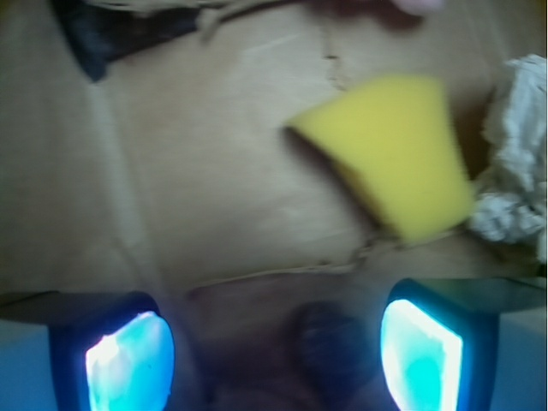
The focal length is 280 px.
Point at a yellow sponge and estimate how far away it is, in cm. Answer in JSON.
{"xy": [390, 154], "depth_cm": 8.6}
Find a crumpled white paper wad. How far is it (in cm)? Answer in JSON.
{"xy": [518, 154], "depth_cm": 7.5}
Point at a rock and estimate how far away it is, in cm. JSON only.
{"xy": [330, 347], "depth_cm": 9.9}
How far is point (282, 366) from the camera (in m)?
0.124
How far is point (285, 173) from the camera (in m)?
0.117
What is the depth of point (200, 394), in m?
0.126
